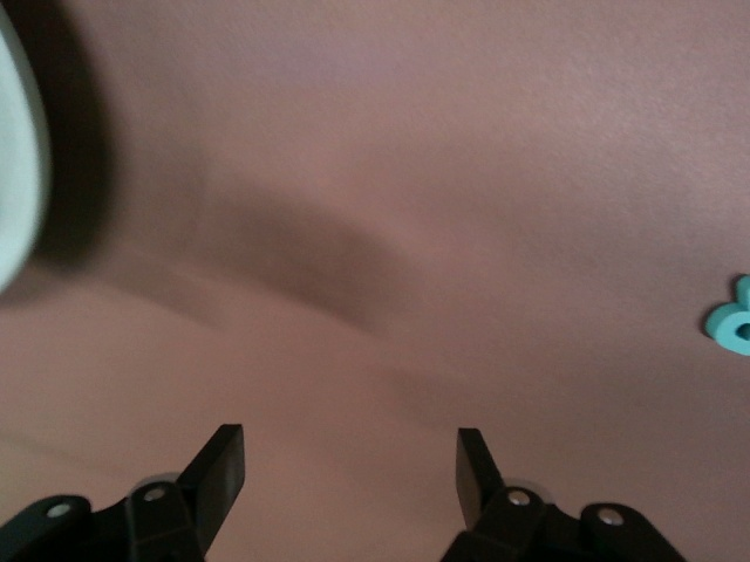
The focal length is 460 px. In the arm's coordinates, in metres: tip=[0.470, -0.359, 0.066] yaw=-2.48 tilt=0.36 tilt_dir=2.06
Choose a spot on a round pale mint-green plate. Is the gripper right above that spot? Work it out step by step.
Round pale mint-green plate: pixel (25, 139)
Where the gripper would land: (366, 346)
Offset right in the image: about -0.117 m
Offset up in the image: about 0.107 m
Image right, in the arm's axes = (cos(yaw), sin(yaw)) = (cos(-2.48), sin(-2.48)) = (-0.789, -0.614)
Image up, in the arm's axes = (-sin(yaw), cos(yaw)) = (0.614, -0.789)
Move = offset right * image right + offset up * image up = -0.117 * (-0.789, -0.614) + 0.107 * (0.614, -0.789) = (0.158, -0.013) m
Goal = tip + move = (0.470, -0.359) + (0.158, -0.013) = (0.628, -0.372) m
Length of the move = sqrt(0.158^2 + (-0.013)^2) = 0.159 m
Lined up (within 0.02 m)? 0.159 >= 0.02, so no
